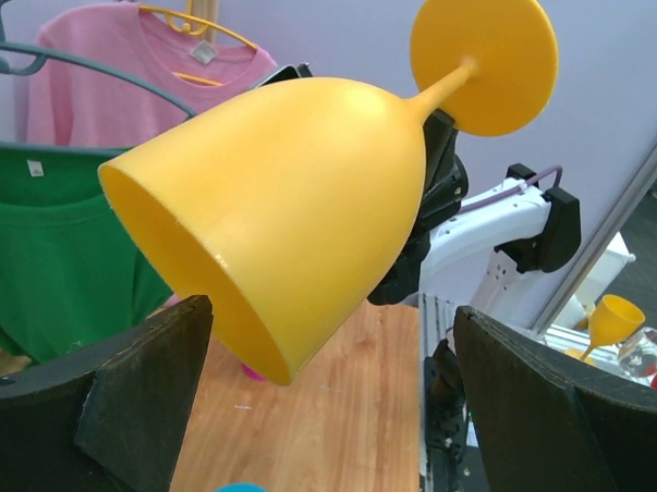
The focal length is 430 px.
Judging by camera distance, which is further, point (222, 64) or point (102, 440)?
point (222, 64)

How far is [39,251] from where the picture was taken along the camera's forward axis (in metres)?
0.454

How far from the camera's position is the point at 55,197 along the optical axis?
17.49 inches

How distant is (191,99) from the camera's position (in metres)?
0.705

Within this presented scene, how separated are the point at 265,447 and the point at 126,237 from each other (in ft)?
1.215

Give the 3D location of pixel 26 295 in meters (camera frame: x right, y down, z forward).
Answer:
(-0.346, 0.057, 0.483)

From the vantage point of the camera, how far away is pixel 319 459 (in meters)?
0.630

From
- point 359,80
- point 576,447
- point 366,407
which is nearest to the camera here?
point 576,447

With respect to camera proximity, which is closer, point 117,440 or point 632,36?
point 117,440

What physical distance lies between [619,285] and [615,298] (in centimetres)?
248.2

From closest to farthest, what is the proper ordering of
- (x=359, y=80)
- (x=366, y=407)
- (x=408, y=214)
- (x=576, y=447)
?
1. (x=576, y=447)
2. (x=408, y=214)
3. (x=366, y=407)
4. (x=359, y=80)

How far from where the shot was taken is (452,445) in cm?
69.1

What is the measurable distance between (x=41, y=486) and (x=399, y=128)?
12.7 cm

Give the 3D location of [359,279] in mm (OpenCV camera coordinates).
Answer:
(9, 10, 123)

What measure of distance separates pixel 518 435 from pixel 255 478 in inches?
23.07

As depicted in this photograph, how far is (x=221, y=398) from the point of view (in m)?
0.679

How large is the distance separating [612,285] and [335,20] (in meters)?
2.978

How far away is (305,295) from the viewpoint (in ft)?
0.345

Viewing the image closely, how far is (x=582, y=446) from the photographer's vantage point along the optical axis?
70 millimetres

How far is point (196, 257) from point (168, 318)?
3.1 cm

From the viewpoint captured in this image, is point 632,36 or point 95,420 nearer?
point 95,420

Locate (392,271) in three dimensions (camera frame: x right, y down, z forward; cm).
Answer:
(6.1, 2.5, 40.6)

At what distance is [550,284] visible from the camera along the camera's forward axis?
0.969 meters
